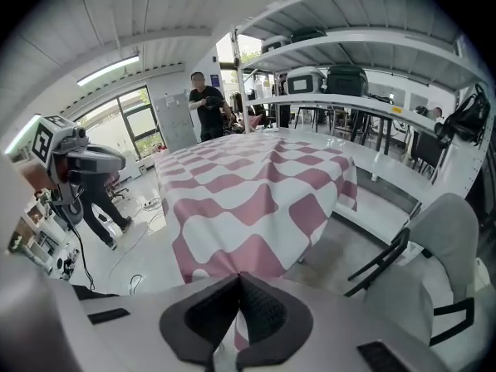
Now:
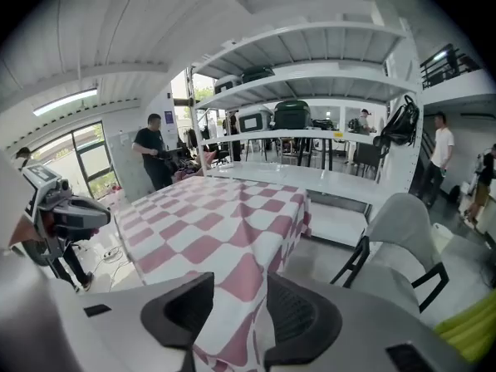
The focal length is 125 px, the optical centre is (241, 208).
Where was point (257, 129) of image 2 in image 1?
[306, 91]
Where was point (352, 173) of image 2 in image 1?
[408, 165]
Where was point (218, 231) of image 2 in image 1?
[244, 171]
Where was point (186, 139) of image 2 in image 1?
[232, 104]
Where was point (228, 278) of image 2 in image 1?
[241, 206]
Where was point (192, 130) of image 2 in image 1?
[238, 94]
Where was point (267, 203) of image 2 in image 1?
[303, 157]
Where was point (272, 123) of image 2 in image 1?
[324, 86]
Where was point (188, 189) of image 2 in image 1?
[226, 142]
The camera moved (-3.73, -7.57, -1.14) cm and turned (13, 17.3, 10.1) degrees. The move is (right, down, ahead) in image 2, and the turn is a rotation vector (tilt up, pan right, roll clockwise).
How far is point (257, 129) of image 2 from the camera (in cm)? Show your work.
Match in image 1: (306, 91)
Lens distortion: too large to triangulate
Depth by eye ~ 100.9 cm
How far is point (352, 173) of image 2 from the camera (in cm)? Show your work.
Match in image 1: (408, 165)
Lens distortion: too large to triangulate
Depth by eye ~ 264.3 cm
